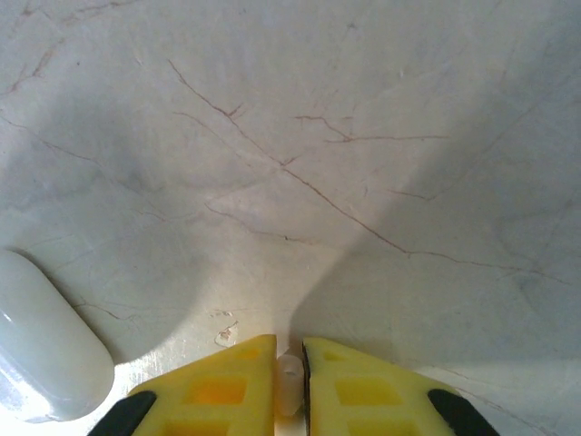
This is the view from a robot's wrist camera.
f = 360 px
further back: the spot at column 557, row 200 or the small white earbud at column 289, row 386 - the small white earbud at column 289, row 386
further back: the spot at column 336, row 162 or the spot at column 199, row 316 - the spot at column 199, row 316
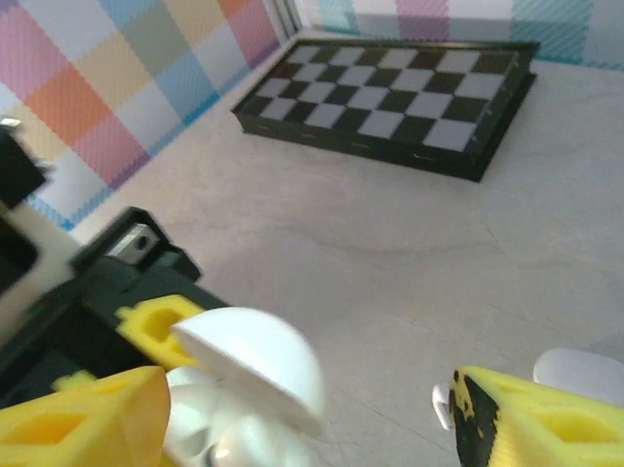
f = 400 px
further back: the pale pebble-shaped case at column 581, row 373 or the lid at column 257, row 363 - the pale pebble-shaped case
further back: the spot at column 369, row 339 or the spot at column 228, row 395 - the spot at column 369, row 339
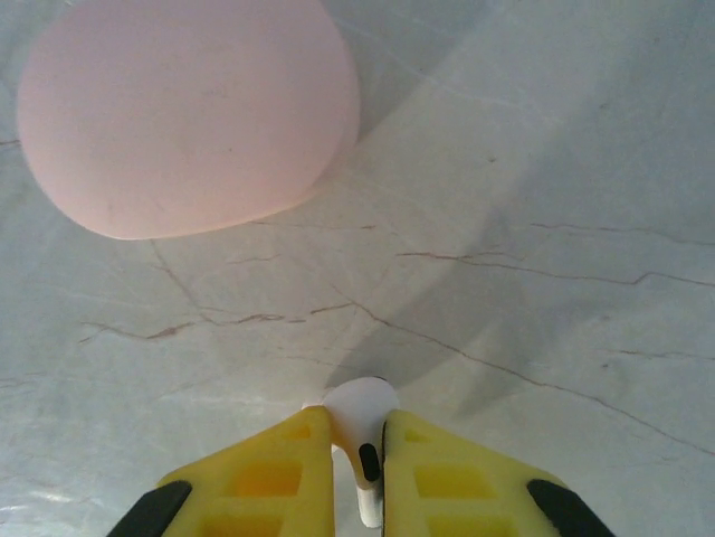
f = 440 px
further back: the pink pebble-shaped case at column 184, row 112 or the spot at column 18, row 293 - the spot at column 18, row 293
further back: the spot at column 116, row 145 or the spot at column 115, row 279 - the spot at column 115, row 279
